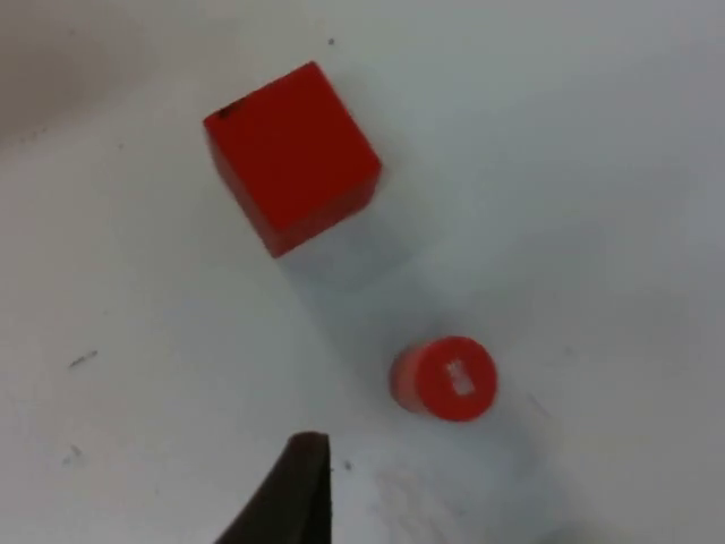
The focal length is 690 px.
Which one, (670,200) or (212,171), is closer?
(212,171)

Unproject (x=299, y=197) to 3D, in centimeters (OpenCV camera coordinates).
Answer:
(-2.2, -3.3, 24.3)

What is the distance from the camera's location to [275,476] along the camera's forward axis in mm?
97

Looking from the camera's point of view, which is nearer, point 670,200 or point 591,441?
point 591,441

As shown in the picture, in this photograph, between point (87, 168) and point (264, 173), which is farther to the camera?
point (87, 168)

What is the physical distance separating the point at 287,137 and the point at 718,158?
8.19 inches

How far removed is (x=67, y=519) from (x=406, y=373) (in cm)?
13.9

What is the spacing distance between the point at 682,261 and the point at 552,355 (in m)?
0.076

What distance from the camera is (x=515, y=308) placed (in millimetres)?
299

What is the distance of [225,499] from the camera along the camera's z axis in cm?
27.0

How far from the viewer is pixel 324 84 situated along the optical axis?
0.251m

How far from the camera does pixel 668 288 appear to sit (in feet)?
1.016

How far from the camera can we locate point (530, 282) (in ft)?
0.989

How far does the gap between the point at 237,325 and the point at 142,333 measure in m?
0.037

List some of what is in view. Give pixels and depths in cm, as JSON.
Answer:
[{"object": "cube", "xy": [291, 156], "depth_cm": 24.4}, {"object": "cylinder", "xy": [445, 377], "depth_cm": 22.9}]

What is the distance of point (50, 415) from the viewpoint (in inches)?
10.51

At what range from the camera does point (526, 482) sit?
28.6 cm

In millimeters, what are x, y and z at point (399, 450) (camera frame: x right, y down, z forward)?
(16, 65, 282)
